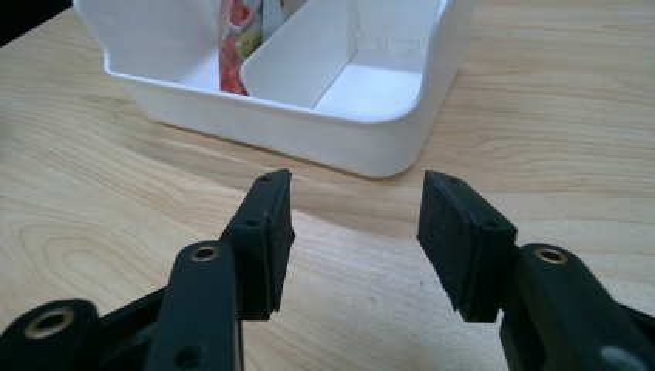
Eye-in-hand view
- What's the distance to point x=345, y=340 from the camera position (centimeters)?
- 13.9cm
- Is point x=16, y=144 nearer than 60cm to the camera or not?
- yep
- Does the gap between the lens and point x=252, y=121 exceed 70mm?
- yep
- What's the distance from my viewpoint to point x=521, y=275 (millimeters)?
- 67mm
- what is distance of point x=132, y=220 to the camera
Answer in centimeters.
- 20.4cm
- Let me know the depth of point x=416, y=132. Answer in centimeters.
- 15.7cm
